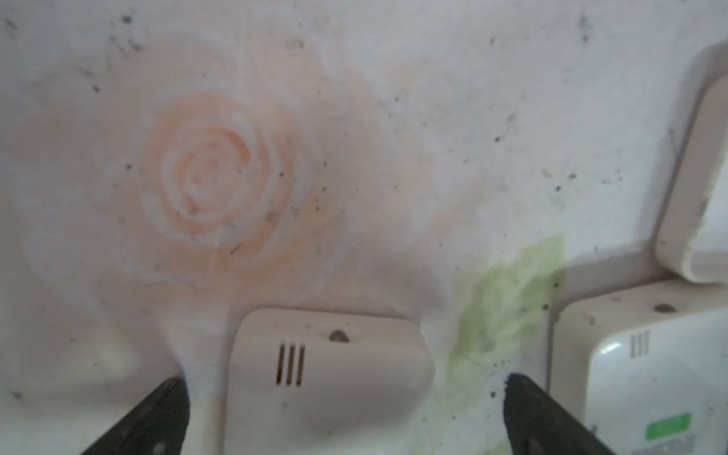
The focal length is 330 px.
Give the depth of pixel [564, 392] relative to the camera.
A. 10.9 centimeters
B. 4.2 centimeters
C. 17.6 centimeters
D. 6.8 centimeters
A. 10.9 centimeters
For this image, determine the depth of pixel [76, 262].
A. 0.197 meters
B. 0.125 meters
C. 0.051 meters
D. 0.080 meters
D. 0.080 meters
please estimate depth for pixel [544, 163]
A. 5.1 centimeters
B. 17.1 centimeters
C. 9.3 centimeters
C. 9.3 centimeters
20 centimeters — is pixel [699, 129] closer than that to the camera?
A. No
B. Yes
B. Yes
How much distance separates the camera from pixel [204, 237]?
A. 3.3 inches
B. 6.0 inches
A. 3.3 inches
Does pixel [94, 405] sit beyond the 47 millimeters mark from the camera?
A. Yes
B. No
A. Yes
